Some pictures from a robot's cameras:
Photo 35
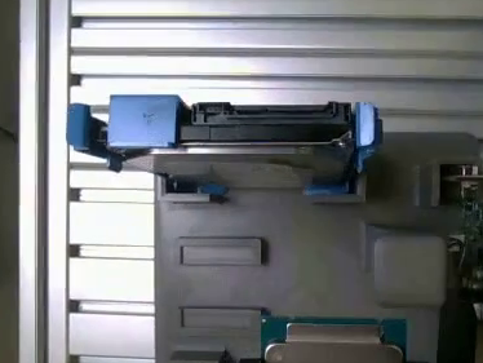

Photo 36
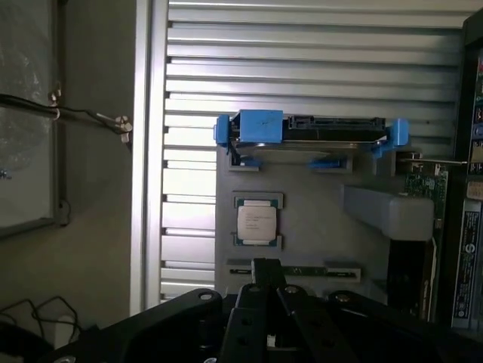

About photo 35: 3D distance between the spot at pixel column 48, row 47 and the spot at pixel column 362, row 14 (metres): 0.222
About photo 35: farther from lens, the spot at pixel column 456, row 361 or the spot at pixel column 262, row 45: spot at pixel column 262, row 45
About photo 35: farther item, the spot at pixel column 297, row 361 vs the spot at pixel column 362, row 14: spot at pixel column 362, row 14
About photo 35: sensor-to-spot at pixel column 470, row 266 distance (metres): 0.271
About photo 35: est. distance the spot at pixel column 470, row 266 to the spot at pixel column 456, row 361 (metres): 0.055
